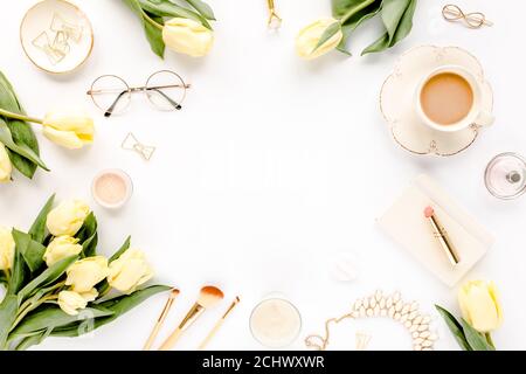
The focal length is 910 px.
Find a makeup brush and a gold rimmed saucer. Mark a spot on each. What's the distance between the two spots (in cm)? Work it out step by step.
Makeup brush: pixel (194, 313), depth ≈ 122.5 cm
Gold rimmed saucer: pixel (406, 96), depth ≈ 119.2 cm
Gap in the image plane ≈ 40.3 cm
Depth gap = 122.5 - 119.2 = 3.3 cm
Straight-line distance = √(gap in the image plane² + depth gap²) = √(40.3² + 3.3²) = 40.4 cm
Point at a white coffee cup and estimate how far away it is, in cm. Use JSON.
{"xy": [473, 111], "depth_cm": 116.0}
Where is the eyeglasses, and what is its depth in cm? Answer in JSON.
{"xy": [153, 89], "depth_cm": 121.5}
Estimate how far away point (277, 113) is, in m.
1.22
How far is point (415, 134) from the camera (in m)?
1.19
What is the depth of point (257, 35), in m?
1.21
